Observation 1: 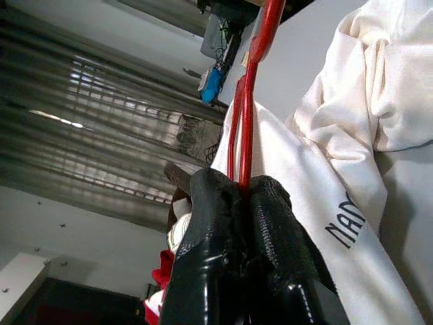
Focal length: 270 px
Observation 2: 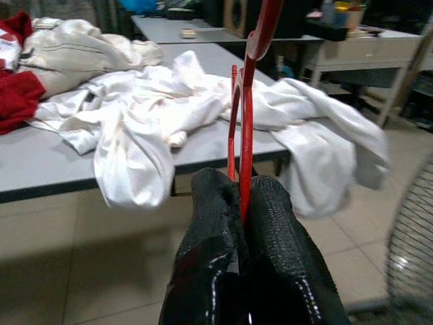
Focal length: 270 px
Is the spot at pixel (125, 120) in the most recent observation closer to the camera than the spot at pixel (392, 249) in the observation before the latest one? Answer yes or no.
no
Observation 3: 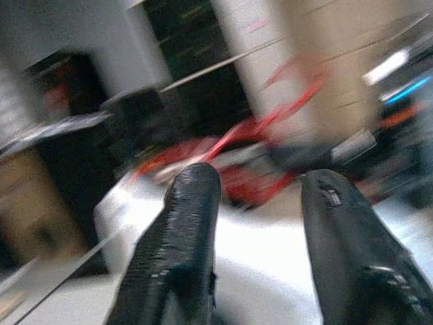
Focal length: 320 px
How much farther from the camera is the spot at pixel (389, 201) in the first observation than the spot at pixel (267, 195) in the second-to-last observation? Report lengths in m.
0.098
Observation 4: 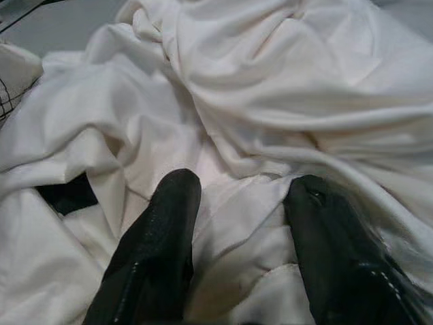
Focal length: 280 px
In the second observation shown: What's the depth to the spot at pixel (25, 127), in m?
0.392
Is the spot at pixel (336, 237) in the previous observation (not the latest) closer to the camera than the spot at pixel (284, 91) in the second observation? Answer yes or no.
yes
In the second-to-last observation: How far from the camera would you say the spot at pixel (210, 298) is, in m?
0.066
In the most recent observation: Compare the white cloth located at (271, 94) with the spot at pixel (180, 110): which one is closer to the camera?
white cloth located at (271, 94)
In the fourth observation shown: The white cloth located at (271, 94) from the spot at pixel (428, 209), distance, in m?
0.064
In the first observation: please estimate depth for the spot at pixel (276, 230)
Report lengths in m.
0.066
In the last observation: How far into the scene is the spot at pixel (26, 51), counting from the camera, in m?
0.189
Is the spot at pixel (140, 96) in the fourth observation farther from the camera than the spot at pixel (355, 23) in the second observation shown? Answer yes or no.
no
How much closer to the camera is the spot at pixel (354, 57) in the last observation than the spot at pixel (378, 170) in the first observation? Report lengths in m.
0.081
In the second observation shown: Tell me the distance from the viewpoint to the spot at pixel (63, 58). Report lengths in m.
0.451
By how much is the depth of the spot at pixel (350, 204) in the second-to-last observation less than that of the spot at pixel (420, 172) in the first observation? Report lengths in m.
0.085
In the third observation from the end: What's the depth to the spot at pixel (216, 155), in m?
0.355
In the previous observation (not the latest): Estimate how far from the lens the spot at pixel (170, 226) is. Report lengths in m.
0.067
